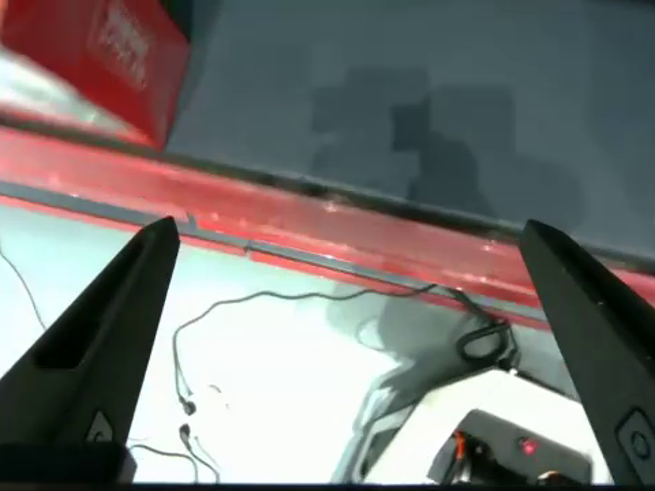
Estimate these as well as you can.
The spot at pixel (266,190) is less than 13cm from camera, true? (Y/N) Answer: N
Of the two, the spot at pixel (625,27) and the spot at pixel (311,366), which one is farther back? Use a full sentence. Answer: Of the spot at pixel (625,27) and the spot at pixel (311,366), the more distant from the viewpoint is the spot at pixel (311,366).
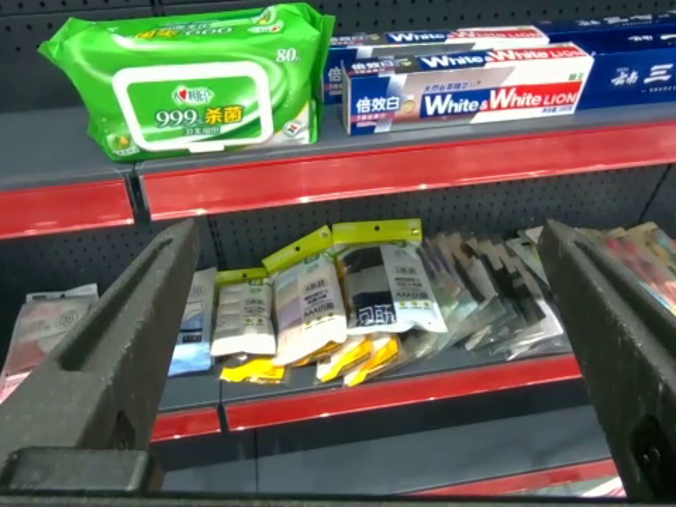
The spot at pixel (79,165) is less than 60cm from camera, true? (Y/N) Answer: Y
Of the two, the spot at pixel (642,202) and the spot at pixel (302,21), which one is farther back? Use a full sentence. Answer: Of the spot at pixel (642,202) and the spot at pixel (302,21), the more distant from the viewpoint is the spot at pixel (642,202).
